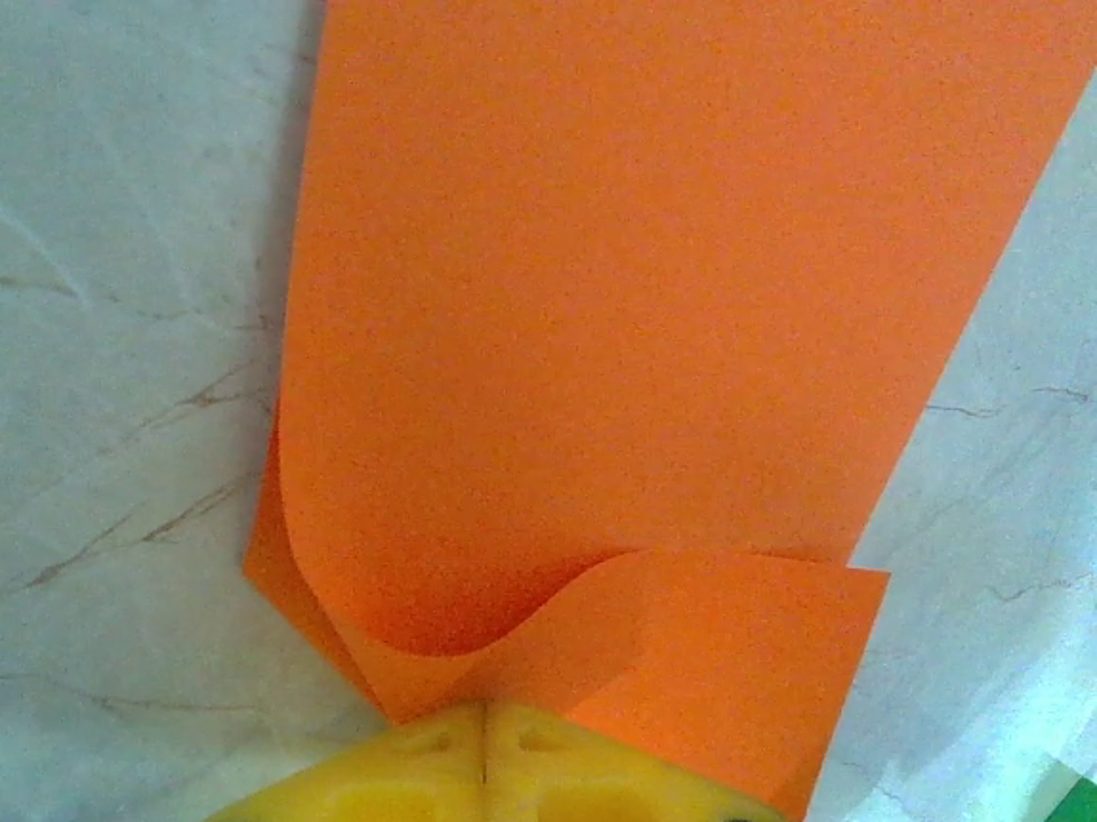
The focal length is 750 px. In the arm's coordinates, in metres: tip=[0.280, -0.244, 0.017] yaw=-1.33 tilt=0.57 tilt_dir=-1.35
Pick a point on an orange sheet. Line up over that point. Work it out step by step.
Orange sheet: at (640, 325)
Going straight down, the gripper lands at: (473, 732)
Offset right in the image ≈ 0.020 m
Offset up in the image ≈ 0.051 m
Image right, in the arm's axes = (cos(yaw), sin(yaw)) = (cos(-1.33), sin(-1.33)) = (0.238, -0.971)
Image up, in the arm's axes = (-sin(yaw), cos(yaw)) = (0.971, 0.238)
Move = offset right * image right + offset up * image up = 0.020 * (0.238, -0.971) + 0.051 * (0.971, 0.238) = (0.054, -0.007) m
Target = tip + move = (0.280, -0.244) + (0.054, -0.007) = (0.334, -0.251) m
Distance to move = sqrt(0.054^2 + (-0.007)^2) = 0.054 m
Already lined up (within 0.02 m)? 0.054 >= 0.02, so no
